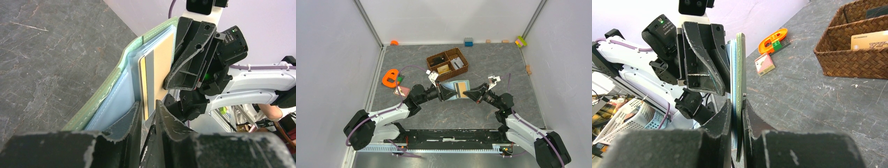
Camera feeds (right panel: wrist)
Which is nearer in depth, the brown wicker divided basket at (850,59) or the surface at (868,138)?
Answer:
surface at (868,138)
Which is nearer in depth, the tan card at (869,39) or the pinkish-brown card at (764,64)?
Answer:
tan card
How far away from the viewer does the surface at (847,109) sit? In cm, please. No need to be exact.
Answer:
30
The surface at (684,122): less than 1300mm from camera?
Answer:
yes
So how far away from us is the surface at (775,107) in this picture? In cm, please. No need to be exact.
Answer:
42
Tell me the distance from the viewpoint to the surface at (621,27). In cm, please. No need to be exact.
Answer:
62
